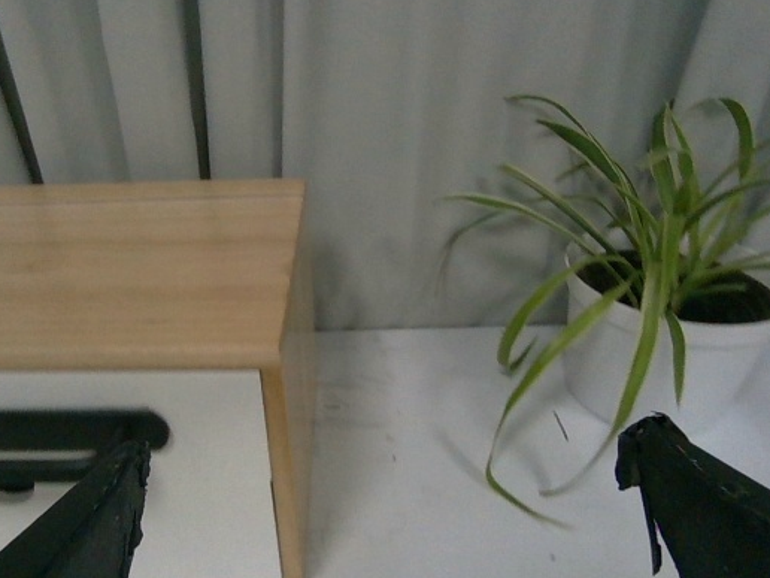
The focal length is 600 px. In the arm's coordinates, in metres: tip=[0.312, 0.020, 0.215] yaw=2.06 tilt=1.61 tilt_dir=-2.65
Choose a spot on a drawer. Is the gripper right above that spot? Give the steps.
Drawer: at (203, 538)
Going straight down, the gripper lands: below the picture
Gap right in the picture ≈ -0.087 m
Gap up in the picture ≈ 0.184 m
Picture right, in the arm's axes = (cos(yaw), sin(yaw)) = (cos(2.06), sin(2.06)) = (-0.470, 0.883)
Picture up, in the arm's axes = (-sin(yaw), cos(yaw)) = (-0.883, -0.470)
Move = gap right × picture right + gap up × picture up = -0.087 × (-0.470, 0.883) + 0.184 × (-0.883, -0.470) = (-0.122, -0.163) m
New position = tip + move = (0.312, 0.020) + (-0.122, -0.163) = (0.190, -0.143) m
Distance to move = √((-0.122)² + (-0.163)²) = 0.204 m
Lined up (within 0.02 m)? 0.204 ≥ 0.02, so no
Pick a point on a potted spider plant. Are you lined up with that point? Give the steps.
Potted spider plant: at (664, 284)
Going straight down, the gripper lands: below the picture
Gap right in the picture ≈ 0.249 m
Gap up in the picture ≈ 0.323 m
Picture right, in the arm's axes = (cos(yaw), sin(yaw)) = (cos(2.06), sin(2.06)) = (-0.470, 0.883)
Picture up, in the arm's axes = (-sin(yaw), cos(yaw)) = (-0.883, -0.470)
Move = gap right × picture right + gap up × picture up = 0.249 × (-0.470, 0.883) + 0.323 × (-0.883, -0.470) = (-0.402, 0.068) m
New position = tip + move = (0.312, 0.020) + (-0.402, 0.068) = (-0.090, 0.088) m
Distance to move = √((-0.402)² + 0.068²) = 0.408 m
Lined up (within 0.02 m)? 0.408 ≥ 0.02, so no
